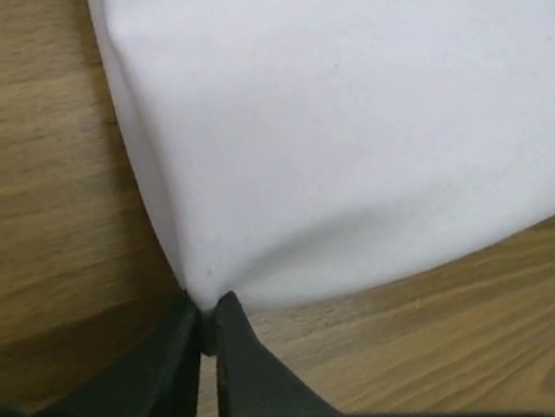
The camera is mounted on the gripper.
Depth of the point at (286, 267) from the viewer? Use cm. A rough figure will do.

16 centimetres

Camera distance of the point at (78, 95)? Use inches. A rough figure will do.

5 inches

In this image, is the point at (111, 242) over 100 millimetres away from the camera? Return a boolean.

True

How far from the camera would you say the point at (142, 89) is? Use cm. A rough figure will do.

14 centimetres

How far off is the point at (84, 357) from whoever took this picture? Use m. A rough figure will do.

0.14 metres

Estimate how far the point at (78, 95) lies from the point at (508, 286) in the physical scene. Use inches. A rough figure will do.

6 inches

